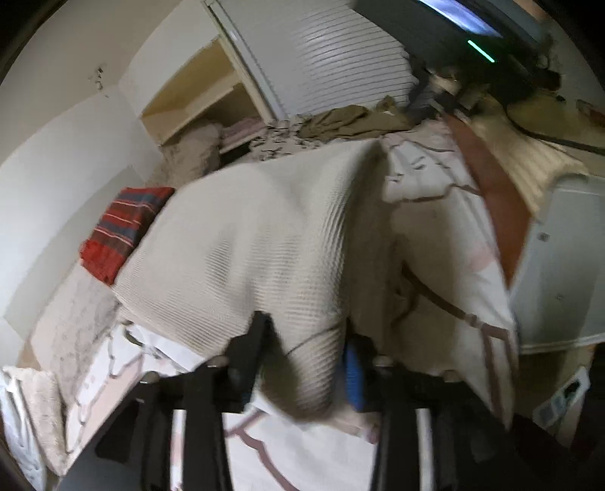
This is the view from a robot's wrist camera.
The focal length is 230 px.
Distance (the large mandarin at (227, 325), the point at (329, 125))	not visible
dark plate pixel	can't see any dark plate
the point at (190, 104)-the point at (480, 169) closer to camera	the point at (480, 169)
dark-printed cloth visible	yes
